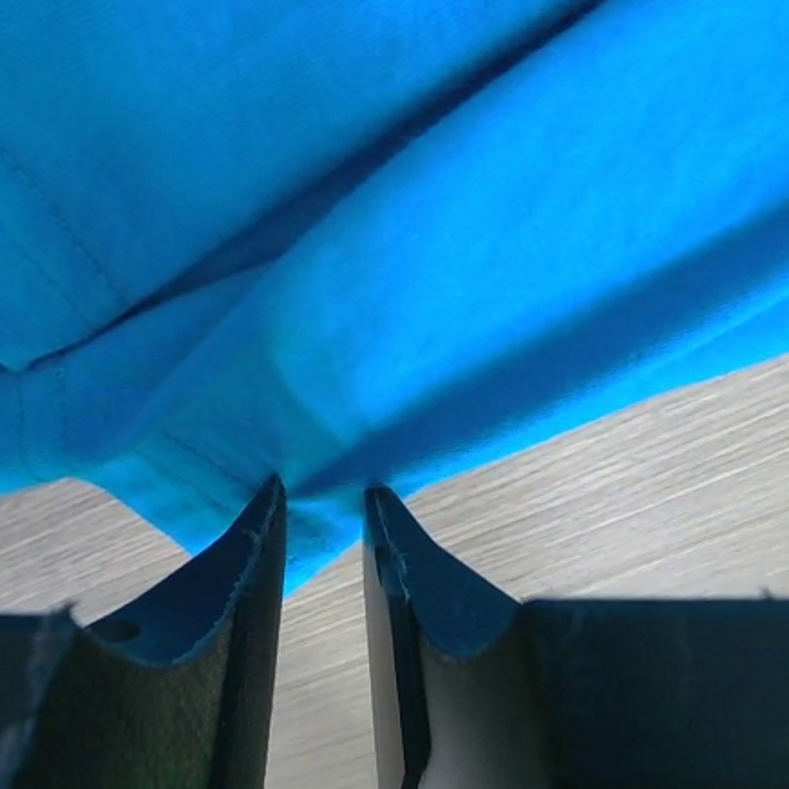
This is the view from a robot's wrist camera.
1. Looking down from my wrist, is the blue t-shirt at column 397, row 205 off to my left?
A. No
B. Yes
A.
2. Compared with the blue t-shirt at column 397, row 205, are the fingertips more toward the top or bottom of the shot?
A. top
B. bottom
B.
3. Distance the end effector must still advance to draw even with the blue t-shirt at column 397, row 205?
0.011 m
